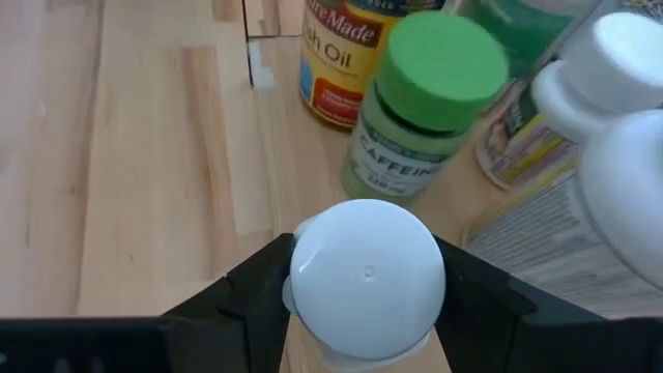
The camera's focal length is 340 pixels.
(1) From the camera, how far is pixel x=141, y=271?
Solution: around 208 mm
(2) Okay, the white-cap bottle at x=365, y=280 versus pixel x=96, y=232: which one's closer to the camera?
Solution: the white-cap bottle at x=365, y=280
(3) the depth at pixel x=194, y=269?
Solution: around 213 mm
